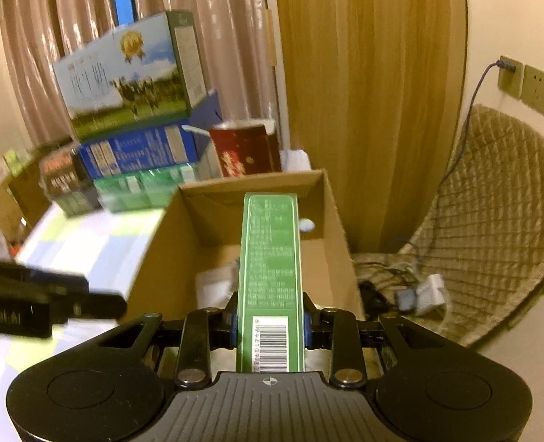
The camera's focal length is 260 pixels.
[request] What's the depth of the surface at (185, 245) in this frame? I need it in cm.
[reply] 38 cm
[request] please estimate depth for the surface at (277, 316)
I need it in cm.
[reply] 10 cm
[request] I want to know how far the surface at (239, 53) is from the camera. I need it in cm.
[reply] 119 cm
